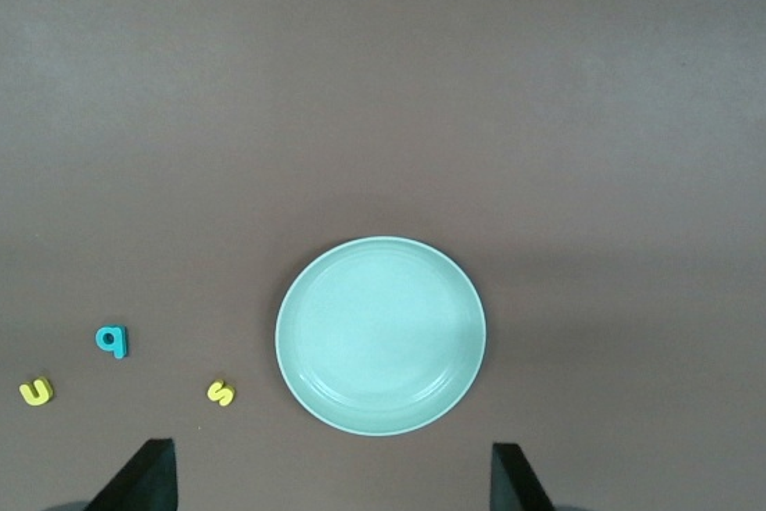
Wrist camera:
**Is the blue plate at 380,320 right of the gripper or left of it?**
Right.

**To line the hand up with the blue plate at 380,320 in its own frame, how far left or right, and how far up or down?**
Right by 2.1 cm, then down by 4.1 cm.

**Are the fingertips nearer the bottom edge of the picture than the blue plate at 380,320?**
Yes.

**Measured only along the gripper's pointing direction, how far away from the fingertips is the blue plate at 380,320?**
Roughly 35.8 cm.

